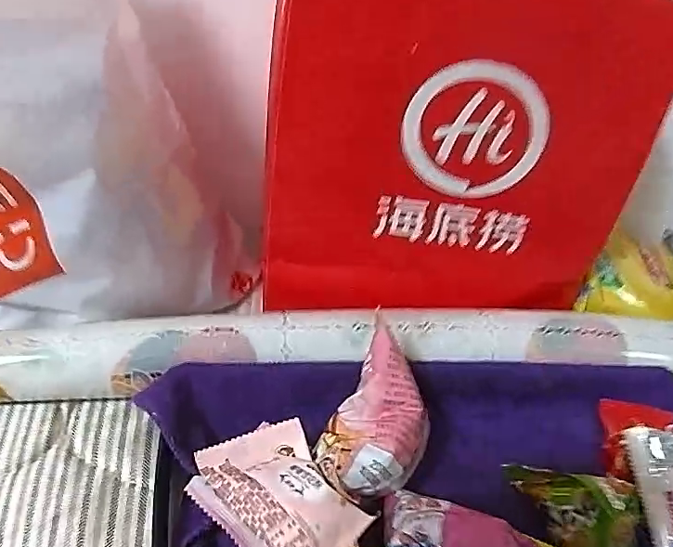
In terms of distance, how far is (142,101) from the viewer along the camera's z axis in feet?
0.952

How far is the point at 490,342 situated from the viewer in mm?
333

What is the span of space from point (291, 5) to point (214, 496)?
0.783 ft

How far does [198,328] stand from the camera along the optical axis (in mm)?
308

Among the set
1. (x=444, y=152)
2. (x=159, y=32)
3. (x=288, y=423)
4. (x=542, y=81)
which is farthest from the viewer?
(x=159, y=32)

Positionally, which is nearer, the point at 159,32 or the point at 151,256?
the point at 151,256

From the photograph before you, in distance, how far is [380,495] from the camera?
0.765ft

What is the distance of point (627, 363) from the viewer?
34.7cm

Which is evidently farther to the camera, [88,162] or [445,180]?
[445,180]

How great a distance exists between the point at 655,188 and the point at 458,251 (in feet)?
0.816

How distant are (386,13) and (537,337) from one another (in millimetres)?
214

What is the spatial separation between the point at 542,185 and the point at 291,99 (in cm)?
15.7

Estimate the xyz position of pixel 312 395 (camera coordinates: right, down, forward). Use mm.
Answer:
(-13, 66, 305)

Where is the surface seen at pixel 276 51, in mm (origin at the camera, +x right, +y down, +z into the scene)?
(-35, -123, 295)

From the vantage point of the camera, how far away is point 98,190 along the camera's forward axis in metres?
0.274

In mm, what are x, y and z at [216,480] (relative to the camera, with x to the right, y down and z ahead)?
(-52, 85, 226)

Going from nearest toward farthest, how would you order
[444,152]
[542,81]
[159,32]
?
[542,81], [444,152], [159,32]

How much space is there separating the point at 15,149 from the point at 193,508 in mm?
194

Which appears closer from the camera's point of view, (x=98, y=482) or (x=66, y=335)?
(x=98, y=482)

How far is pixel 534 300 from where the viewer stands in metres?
0.382

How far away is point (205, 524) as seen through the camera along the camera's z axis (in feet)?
0.780

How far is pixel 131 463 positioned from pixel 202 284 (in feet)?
0.409

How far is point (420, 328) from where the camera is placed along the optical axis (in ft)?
1.082
